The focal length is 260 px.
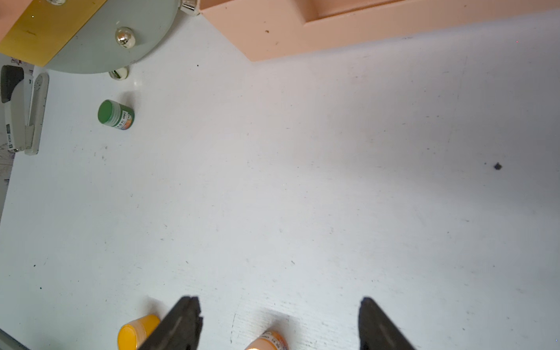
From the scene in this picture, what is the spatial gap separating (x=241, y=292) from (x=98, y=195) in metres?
0.273

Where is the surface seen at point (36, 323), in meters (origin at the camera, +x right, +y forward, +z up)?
(-0.384, 0.415, -0.217)

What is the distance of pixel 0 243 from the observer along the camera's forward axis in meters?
0.493

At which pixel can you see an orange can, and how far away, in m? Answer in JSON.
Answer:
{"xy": [134, 335], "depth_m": 0.287}

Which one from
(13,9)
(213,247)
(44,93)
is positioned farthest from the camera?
(44,93)

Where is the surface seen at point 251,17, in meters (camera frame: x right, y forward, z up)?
(-0.025, 0.224, 0.128)

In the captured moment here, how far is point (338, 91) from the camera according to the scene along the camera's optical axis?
26.1 cm

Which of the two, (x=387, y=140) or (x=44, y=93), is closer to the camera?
(x=387, y=140)

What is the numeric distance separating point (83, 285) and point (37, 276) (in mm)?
126

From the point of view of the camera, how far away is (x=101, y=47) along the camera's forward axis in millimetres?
321

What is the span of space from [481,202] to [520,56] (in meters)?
0.110

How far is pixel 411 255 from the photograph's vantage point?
0.222 meters

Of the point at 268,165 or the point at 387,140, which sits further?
the point at 268,165

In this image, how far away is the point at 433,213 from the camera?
219 mm

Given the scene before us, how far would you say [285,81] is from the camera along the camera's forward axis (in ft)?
0.939

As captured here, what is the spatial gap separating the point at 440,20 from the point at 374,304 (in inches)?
8.89

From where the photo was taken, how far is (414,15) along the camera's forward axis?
8.38 inches

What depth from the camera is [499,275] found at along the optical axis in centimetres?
19.9
